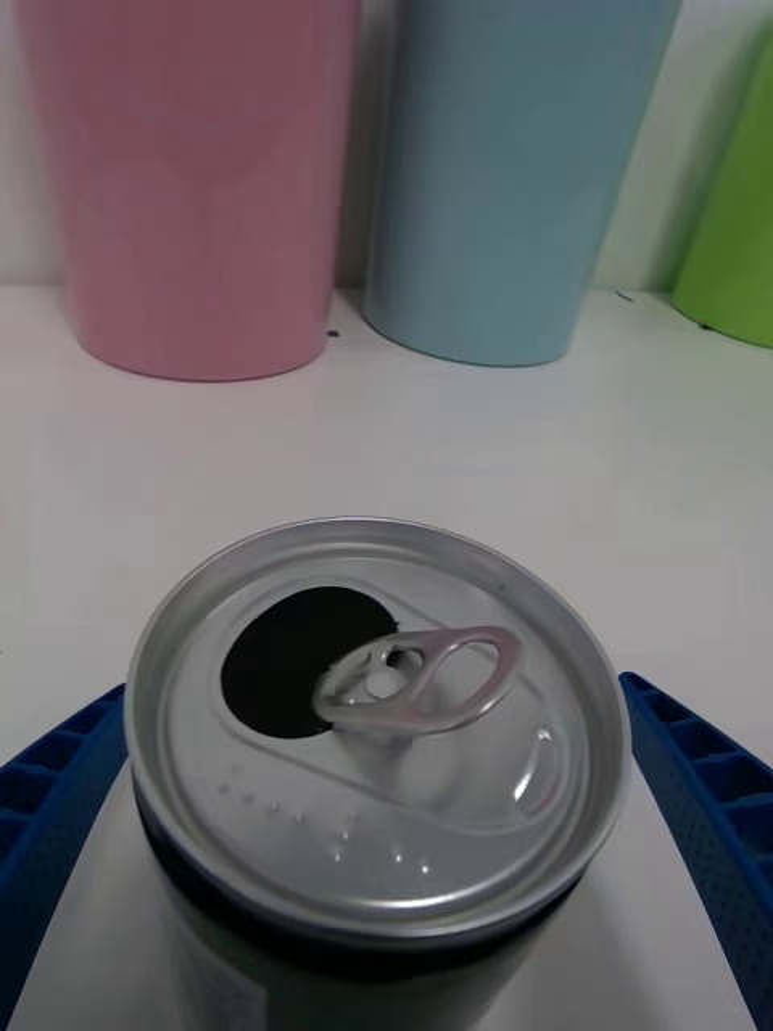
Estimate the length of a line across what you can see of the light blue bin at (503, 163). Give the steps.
Actual span ~ 14.0 cm
Opposite edges: (382, 159), (617, 186)
Span in the image = sqrt((617 - 382)**2 + (186 - 159)**2) = 237 px
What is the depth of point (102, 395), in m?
0.316
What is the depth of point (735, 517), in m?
0.286
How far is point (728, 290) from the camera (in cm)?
51.4
